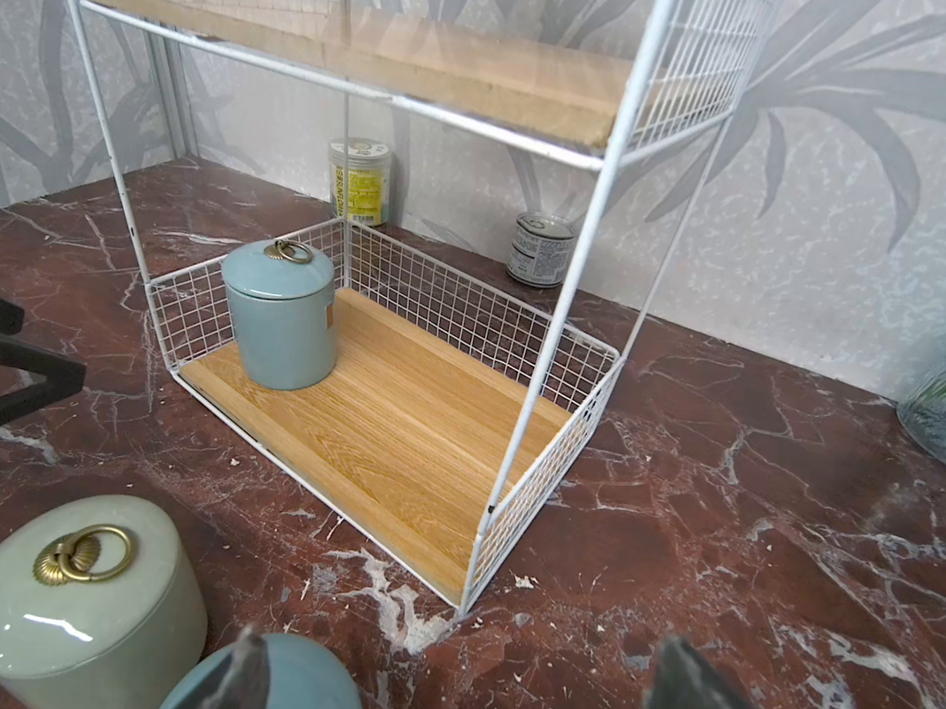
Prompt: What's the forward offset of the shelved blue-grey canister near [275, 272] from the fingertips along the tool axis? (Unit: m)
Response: 0.276 meters

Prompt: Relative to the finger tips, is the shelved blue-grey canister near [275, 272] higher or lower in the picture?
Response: higher

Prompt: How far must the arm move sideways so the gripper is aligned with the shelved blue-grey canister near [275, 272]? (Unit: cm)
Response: left by 13.5 centimeters

